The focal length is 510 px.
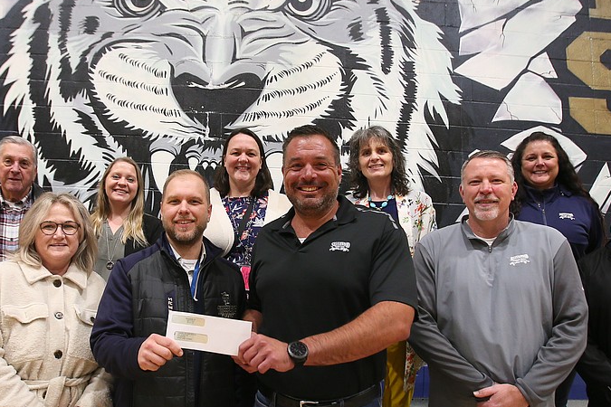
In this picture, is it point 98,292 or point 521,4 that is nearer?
point 98,292

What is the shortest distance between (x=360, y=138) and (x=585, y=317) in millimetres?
1172

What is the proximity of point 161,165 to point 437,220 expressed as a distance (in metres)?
2.08

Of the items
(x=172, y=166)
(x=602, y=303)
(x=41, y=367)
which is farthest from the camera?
(x=172, y=166)

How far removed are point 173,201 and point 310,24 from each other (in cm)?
263

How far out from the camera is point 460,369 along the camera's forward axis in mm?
1771

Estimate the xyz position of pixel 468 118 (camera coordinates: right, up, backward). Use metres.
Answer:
(1.22, 0.63, -4.03)

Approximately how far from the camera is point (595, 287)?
2094 millimetres

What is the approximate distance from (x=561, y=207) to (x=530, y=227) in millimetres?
723

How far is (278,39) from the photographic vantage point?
3902mm

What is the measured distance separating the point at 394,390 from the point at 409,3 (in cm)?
306

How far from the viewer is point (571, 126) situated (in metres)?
4.13

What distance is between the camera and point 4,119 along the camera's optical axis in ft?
11.8

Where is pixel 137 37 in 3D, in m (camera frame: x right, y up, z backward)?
(-1.26, 1.23, -3.78)

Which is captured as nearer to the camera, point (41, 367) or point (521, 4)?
point (41, 367)

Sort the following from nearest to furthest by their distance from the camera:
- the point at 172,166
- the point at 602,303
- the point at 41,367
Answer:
1. the point at 41,367
2. the point at 602,303
3. the point at 172,166

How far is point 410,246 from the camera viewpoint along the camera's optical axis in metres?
2.34

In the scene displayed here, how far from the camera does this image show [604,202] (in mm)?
4074

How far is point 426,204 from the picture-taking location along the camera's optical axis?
2499mm

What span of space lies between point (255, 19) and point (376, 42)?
3.05ft

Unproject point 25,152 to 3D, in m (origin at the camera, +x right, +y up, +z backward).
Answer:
(-1.44, 0.26, -2.54)

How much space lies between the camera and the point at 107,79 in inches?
146
